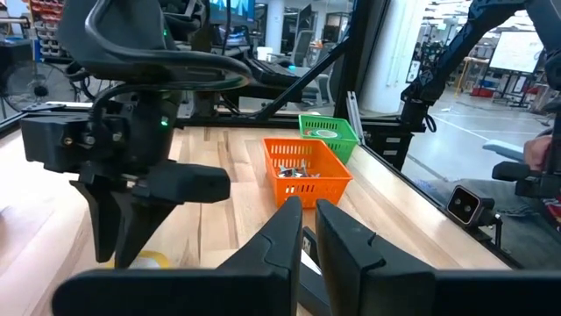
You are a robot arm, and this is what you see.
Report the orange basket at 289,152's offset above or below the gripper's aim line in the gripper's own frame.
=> down: 106 millimetres
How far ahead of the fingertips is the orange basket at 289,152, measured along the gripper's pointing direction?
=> 393 millimetres
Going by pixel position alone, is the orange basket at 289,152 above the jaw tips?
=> yes
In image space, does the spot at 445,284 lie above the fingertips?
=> no
